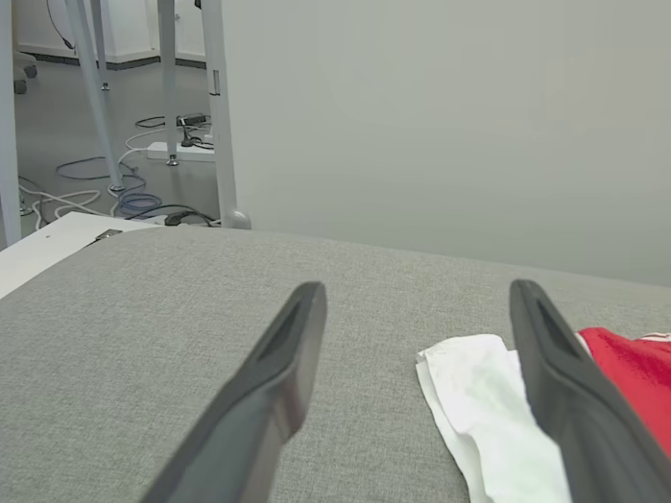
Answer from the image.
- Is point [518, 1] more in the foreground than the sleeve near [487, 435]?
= no
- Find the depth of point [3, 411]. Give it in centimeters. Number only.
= 28.0
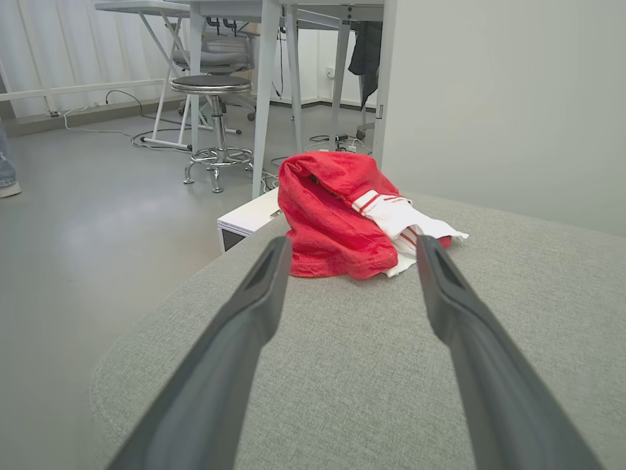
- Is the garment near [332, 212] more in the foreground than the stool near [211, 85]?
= yes
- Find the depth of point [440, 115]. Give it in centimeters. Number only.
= 70.1
